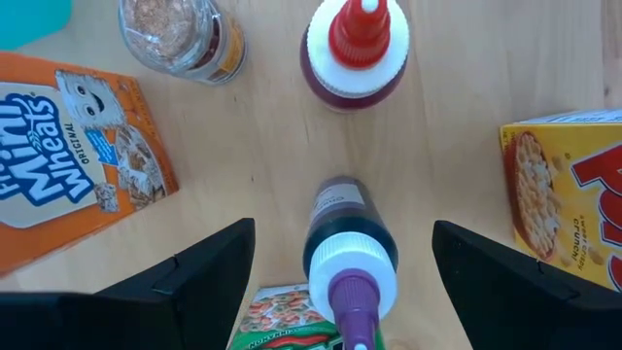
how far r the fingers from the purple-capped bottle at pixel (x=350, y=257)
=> 0.7 in
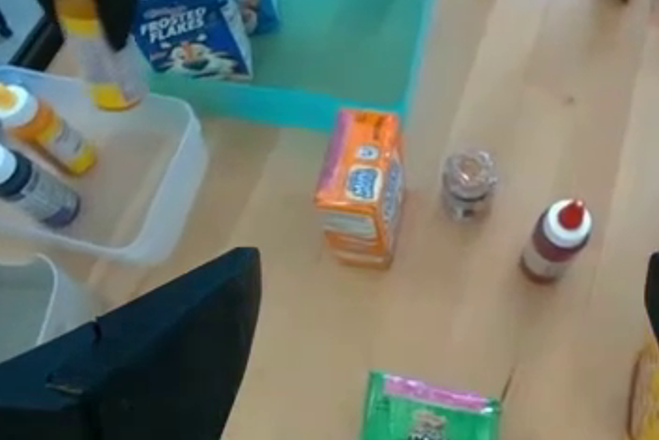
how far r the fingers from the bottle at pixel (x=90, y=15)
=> 11.9 in
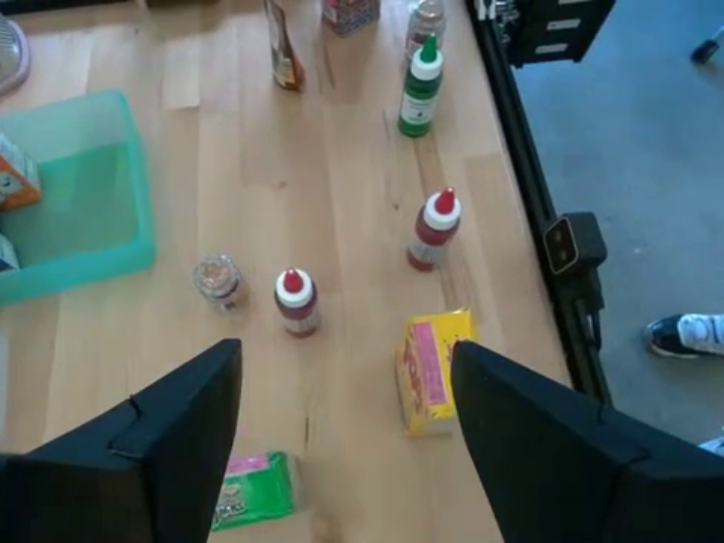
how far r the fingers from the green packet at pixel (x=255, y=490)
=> 8.6 in
